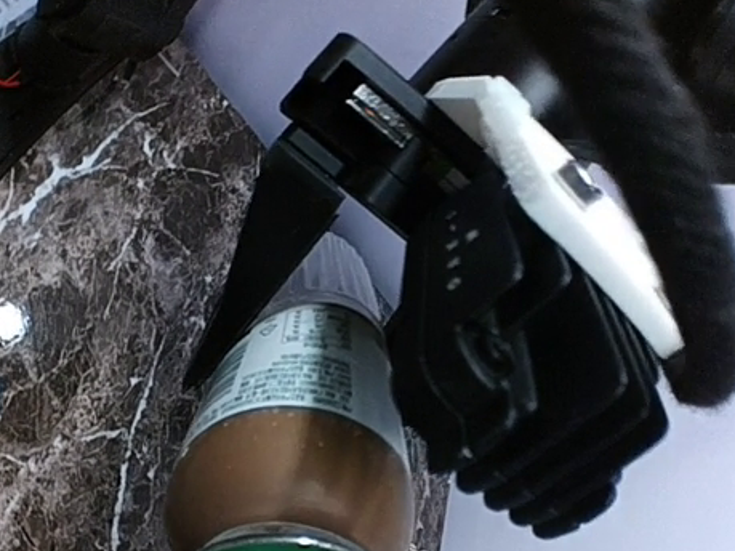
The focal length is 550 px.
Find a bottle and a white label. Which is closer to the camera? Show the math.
Bottle: pixel (290, 494), depth ~ 8.7 cm
White label: pixel (314, 357), depth ~ 10.8 cm
Comparison: 8.7 < 10.8
Closer: bottle
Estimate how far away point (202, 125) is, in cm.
47.7
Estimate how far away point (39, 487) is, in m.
0.298
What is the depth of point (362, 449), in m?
0.096
